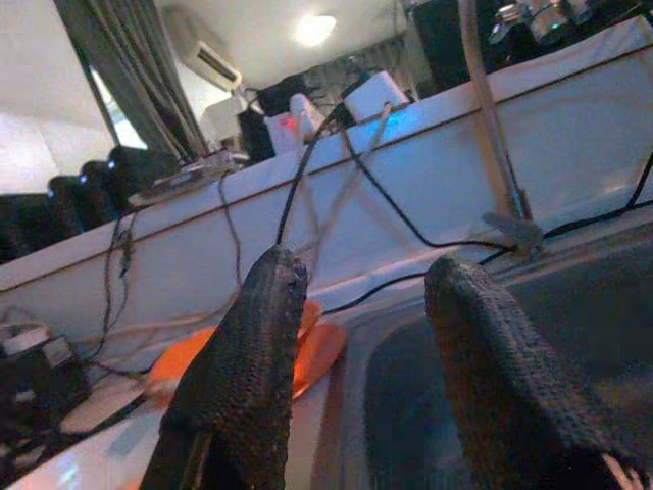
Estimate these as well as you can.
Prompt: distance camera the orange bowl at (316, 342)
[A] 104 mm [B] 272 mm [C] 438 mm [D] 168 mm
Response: C

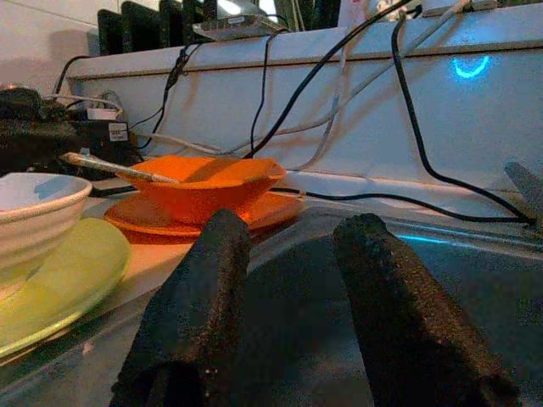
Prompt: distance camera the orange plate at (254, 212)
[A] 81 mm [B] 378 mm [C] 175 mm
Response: B

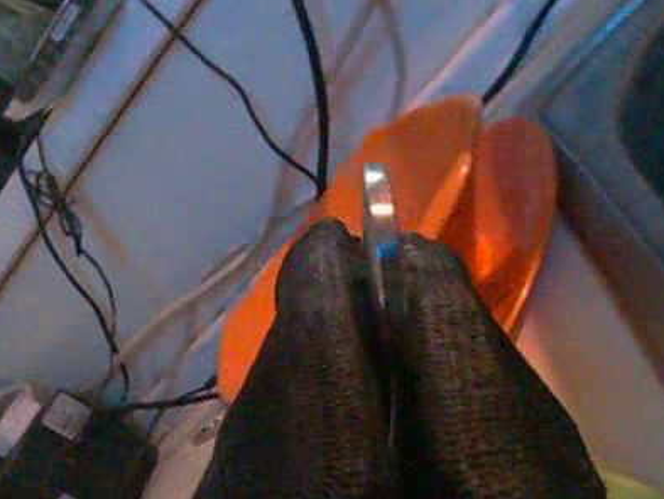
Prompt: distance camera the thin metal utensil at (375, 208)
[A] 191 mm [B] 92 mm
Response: B

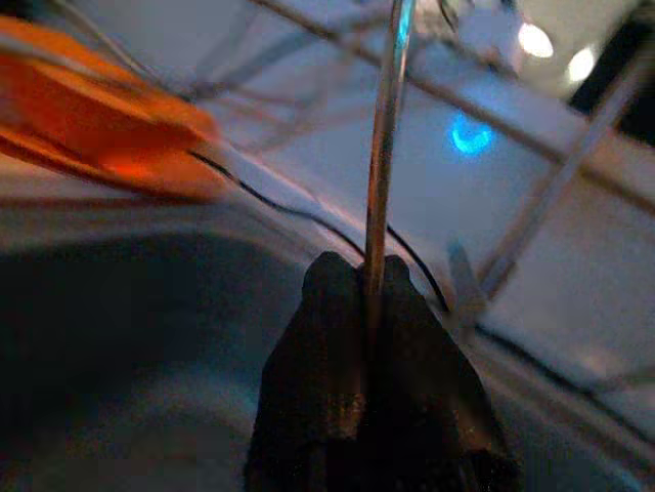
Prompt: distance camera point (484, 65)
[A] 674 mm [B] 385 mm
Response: B

